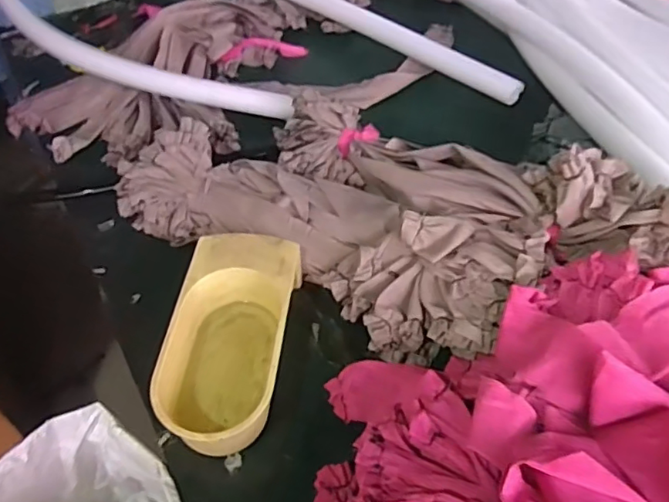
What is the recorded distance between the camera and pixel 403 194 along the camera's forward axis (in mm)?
842

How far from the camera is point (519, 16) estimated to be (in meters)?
1.134

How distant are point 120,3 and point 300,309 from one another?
89.7 cm

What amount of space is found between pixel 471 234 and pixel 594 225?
147mm

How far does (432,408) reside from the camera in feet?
2.044

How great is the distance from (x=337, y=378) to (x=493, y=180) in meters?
0.339

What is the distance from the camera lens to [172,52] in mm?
1080

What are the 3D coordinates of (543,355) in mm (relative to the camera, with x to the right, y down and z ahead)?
(221, 111, 631)

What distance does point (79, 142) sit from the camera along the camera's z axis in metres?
0.972

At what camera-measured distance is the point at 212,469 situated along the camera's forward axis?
67.1cm

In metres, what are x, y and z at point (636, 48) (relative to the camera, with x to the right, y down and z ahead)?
(0.483, -0.325, 0.964)

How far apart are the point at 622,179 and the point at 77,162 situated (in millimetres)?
841

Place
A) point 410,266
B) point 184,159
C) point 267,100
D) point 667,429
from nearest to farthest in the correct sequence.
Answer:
1. point 667,429
2. point 410,266
3. point 184,159
4. point 267,100

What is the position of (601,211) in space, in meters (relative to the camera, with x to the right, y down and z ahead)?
(0.326, -0.048, 0.732)

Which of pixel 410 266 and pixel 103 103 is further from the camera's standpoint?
pixel 103 103

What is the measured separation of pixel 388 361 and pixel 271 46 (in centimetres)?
71.7

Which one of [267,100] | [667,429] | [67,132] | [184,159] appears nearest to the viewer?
[667,429]

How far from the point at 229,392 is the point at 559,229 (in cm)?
47.2

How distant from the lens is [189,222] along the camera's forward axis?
0.852 m

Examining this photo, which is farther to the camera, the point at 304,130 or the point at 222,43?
the point at 222,43

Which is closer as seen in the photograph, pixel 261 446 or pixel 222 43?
pixel 261 446

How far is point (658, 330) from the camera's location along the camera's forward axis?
61.0cm

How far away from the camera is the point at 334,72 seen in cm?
123.5
